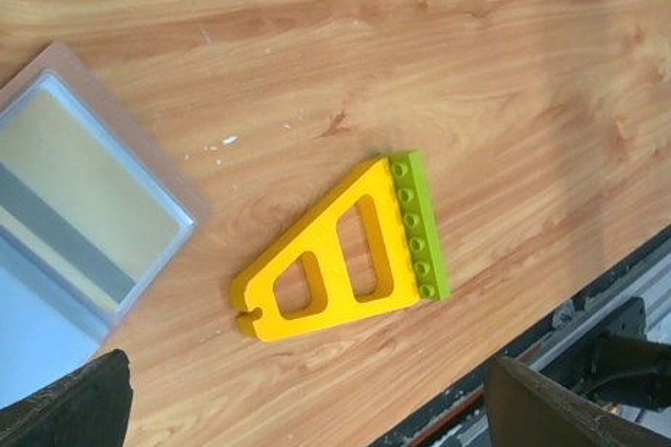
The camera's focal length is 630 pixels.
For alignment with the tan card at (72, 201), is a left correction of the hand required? yes
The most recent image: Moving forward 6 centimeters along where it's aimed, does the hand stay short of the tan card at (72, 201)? yes
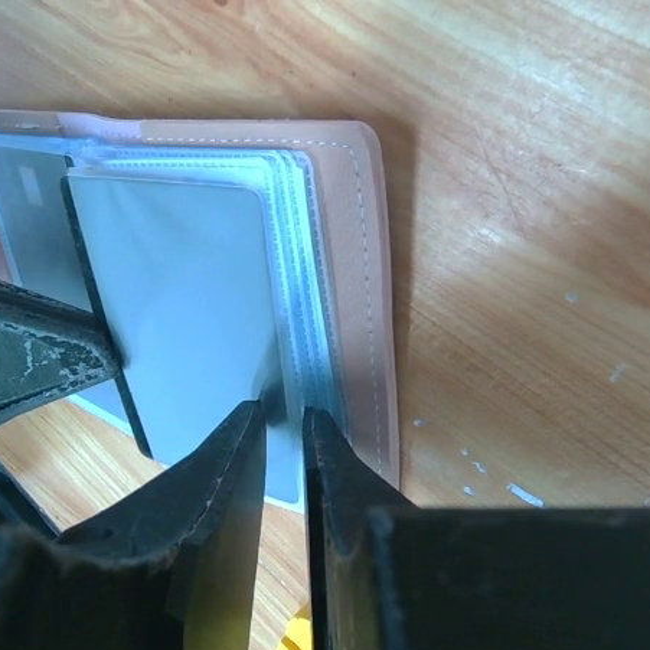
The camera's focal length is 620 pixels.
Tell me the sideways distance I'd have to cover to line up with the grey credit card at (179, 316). 2.6 centimeters left
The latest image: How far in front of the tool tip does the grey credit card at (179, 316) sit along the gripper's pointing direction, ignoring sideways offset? approximately 2.1 centimeters
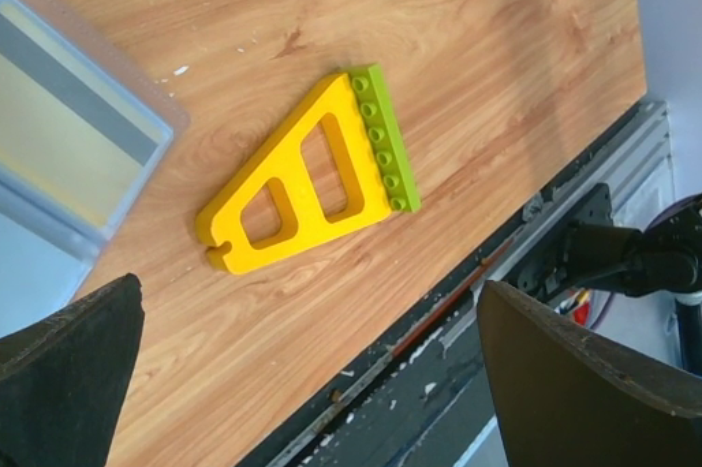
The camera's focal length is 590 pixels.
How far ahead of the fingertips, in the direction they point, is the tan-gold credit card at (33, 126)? approximately 10.0 centimeters
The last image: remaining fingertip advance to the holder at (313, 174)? approximately 16.6 centimeters
